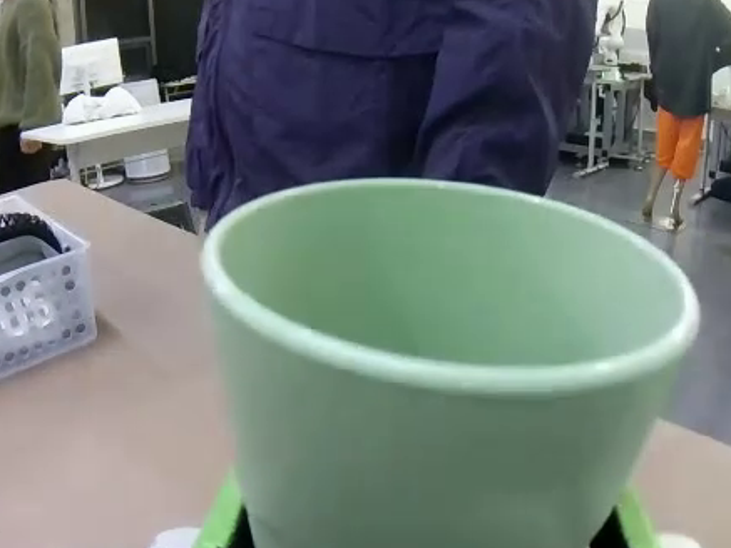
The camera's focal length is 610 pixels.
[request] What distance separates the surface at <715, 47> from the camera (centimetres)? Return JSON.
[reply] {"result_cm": 266.2}
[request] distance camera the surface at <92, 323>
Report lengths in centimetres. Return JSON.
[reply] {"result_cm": 42.3}
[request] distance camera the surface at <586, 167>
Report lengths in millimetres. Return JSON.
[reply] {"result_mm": 4140}
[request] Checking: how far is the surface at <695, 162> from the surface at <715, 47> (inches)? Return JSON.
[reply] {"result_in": 25.7}
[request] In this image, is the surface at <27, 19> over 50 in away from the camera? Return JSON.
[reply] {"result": true}
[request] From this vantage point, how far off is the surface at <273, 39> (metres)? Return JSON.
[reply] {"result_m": 0.517}
